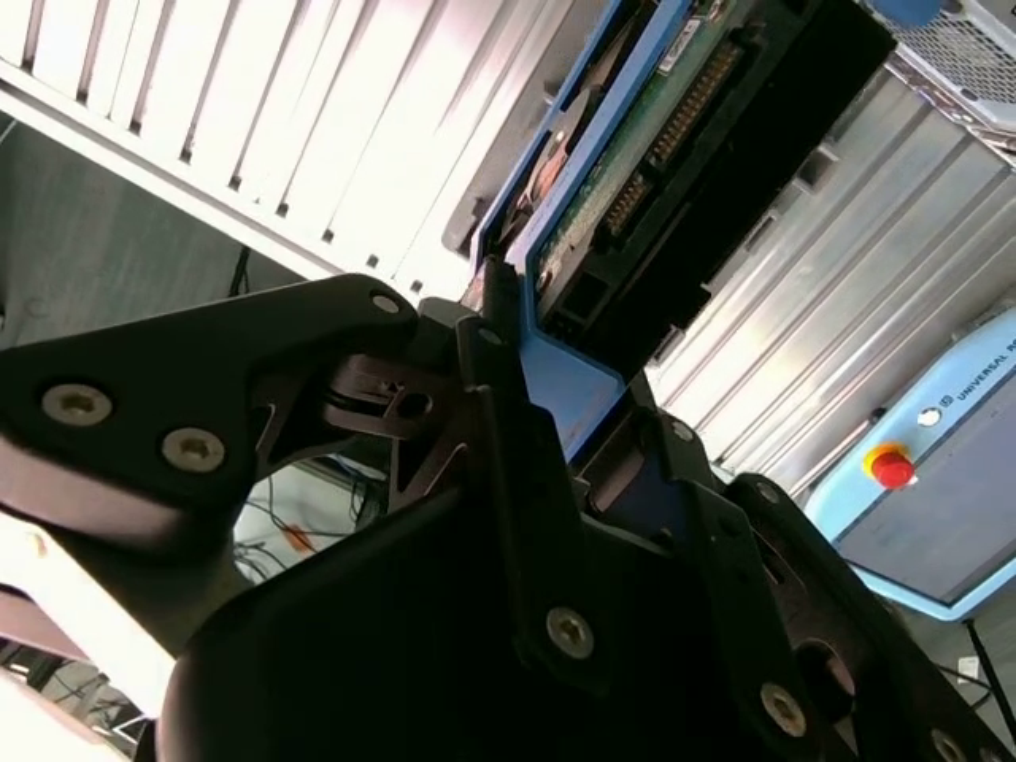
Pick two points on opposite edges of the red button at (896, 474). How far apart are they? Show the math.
Real span: about 3.1 cm
Endpoints: (878, 456), (907, 485)
Span in pixels = sqrt((907 - 878)^2 + (485 - 456)^2) = 41 px
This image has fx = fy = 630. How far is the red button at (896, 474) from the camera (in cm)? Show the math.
Depth = focal length * real span / span in pixels = 630 * 3.1 / 41 = 47.6 cm
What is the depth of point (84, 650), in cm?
6.8
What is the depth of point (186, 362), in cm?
7.9
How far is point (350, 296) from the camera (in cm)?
10.5
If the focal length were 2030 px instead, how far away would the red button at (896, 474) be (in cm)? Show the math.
Depth = focal length * real span / span in pixels = 2030 * 3.1 / 41 = 153.5 cm
